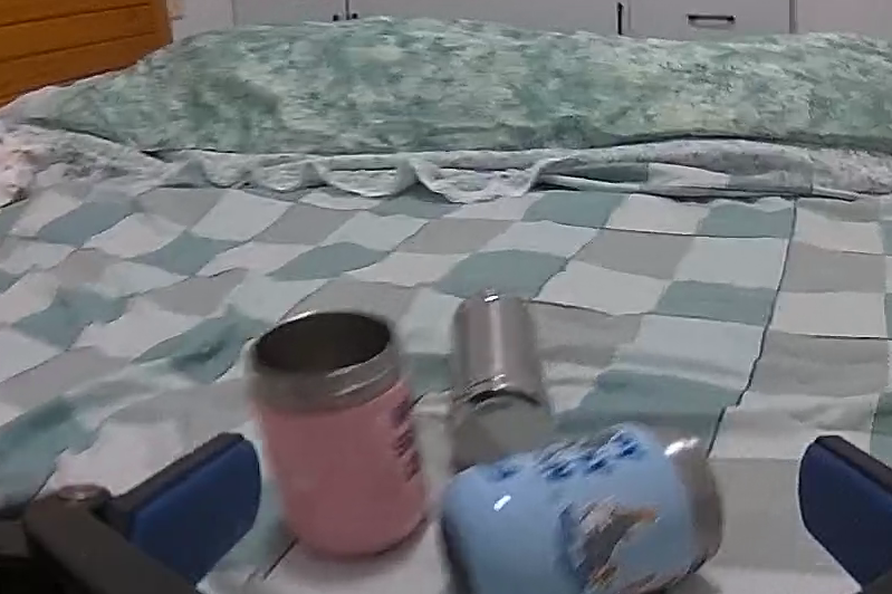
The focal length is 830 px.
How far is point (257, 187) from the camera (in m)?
1.07
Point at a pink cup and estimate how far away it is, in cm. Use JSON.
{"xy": [328, 389], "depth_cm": 36.7}
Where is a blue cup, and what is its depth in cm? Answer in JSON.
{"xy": [571, 530], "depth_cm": 33.1}
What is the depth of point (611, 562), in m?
0.34
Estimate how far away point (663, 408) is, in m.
0.54
